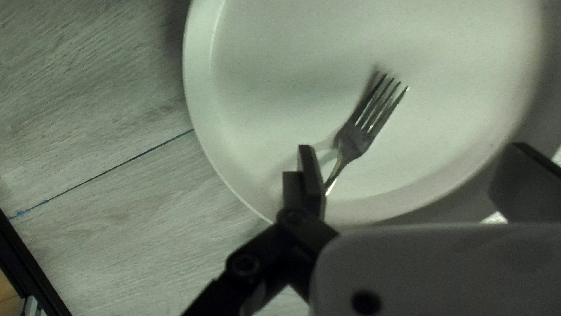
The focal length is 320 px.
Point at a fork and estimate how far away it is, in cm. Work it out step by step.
Pixel: (359, 131)
Endpoints: (329, 174), (394, 79)
Apparent size = sqrt((394 - 329)**2 + (174 - 79)**2) = 115 px
Actual size ~ 8.3 cm
Depth = focal length * actual size / apparent size = 320 * 8.3 / 115 = 23.1 cm
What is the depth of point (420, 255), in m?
0.077
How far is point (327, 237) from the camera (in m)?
0.099
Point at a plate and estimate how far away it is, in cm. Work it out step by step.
Pixel: (283, 57)
Endpoints: (189, 113), (545, 113)
Apparent size = 545 - 189 = 356 px
Actual size ~ 23.7 cm
Depth = focal length * actual size / apparent size = 320 * 23.7 / 356 = 21.3 cm
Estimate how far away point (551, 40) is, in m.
0.192
